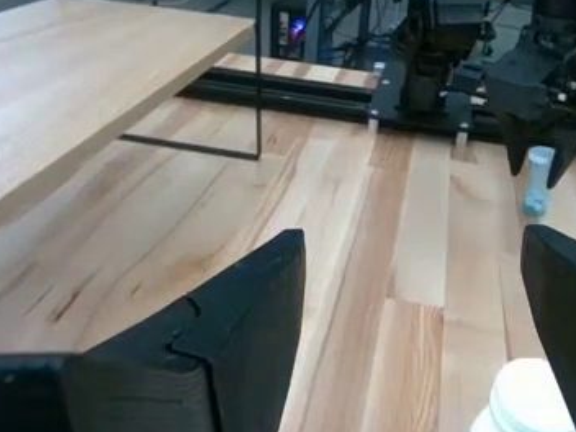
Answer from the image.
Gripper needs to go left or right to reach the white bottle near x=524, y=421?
right

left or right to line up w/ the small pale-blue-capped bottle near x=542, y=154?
right

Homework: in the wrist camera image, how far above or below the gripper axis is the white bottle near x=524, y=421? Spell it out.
down twelve centimetres

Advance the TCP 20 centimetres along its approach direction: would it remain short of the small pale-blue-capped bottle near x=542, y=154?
yep

